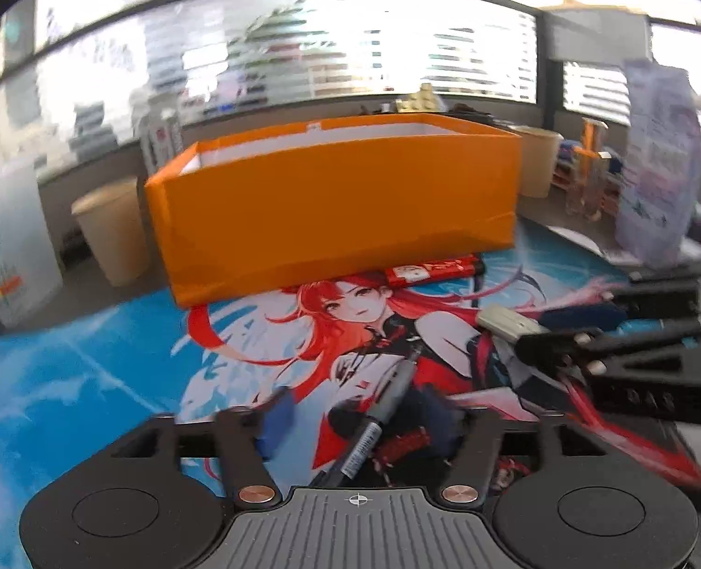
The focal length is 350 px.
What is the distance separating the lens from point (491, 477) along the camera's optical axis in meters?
0.060

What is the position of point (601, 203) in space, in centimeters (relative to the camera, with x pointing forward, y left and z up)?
(35.0, -31.8, 11.0)

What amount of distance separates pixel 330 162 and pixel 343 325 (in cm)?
10.7

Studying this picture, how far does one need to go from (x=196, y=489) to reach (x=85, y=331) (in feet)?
0.891

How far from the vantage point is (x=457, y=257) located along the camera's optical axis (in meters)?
0.280

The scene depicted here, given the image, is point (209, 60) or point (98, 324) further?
point (209, 60)

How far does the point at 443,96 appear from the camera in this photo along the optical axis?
1.687 feet

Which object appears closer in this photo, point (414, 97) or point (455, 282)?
point (455, 282)

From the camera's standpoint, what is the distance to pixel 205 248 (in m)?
0.229

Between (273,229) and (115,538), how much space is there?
0.698 ft

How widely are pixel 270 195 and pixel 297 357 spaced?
10.7 cm

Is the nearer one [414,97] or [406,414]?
[406,414]

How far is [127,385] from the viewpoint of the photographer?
18.4cm

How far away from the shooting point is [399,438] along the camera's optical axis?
5.77 inches

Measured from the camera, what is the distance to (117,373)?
0.193 meters

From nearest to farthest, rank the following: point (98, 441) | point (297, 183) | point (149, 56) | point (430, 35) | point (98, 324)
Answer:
point (98, 441) → point (297, 183) → point (98, 324) → point (149, 56) → point (430, 35)

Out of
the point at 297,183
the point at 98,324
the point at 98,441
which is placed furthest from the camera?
the point at 98,324

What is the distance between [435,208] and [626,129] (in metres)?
0.492

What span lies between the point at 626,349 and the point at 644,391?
2.5 cm

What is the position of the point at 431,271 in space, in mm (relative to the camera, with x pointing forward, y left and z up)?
(249, -59, 9)

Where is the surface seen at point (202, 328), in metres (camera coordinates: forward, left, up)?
(0.229, 0.106, -0.030)

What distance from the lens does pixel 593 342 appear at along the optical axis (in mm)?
131

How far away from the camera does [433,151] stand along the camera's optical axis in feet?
0.754
